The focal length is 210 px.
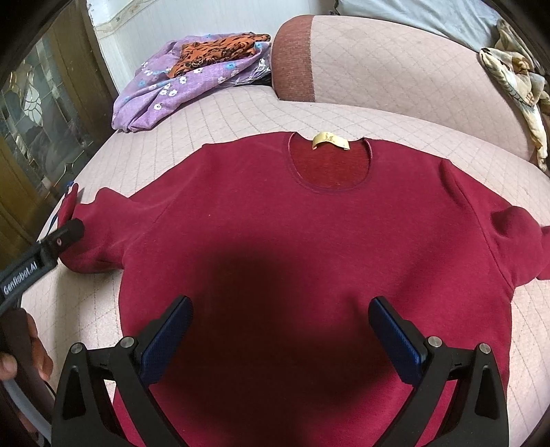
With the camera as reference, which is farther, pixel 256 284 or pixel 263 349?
pixel 256 284

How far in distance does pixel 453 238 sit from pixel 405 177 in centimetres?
8.3

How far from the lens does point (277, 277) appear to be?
0.473 ft

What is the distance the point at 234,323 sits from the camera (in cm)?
12.6

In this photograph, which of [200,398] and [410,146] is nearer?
[200,398]

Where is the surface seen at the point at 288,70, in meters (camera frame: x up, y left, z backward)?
(0.337, -0.018, -0.338)

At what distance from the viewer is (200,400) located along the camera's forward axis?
93 millimetres

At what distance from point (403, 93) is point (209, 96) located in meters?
0.414

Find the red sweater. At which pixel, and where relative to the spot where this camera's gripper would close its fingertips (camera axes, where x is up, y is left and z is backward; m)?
(309, 240), offset (0.032, -0.022, -0.033)

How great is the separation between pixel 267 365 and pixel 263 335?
0.064ft

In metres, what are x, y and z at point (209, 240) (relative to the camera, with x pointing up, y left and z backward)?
(-0.005, 0.055, -0.160)

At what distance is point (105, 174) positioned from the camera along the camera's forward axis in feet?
0.990

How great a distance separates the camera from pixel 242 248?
158 millimetres

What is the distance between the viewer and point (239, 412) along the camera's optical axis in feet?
0.298

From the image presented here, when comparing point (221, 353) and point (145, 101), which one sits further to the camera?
point (145, 101)

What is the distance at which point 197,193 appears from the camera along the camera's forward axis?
7.50 inches

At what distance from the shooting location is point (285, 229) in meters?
0.172

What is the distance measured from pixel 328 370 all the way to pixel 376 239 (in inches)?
4.04
